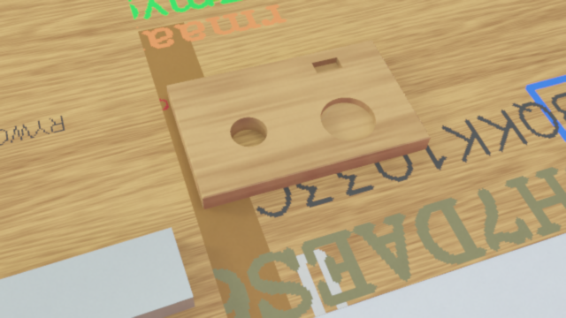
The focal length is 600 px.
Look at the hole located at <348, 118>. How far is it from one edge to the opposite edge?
approximately 2 cm
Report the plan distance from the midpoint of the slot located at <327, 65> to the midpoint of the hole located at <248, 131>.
approximately 5 cm
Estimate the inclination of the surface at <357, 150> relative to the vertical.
approximately 89 deg
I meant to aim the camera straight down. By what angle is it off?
approximately 35 deg
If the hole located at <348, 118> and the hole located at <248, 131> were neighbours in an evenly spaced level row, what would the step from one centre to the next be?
approximately 4 cm
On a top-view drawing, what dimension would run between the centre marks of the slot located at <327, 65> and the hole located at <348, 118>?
approximately 3 cm
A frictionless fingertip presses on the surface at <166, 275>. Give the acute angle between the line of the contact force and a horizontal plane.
approximately 90 deg
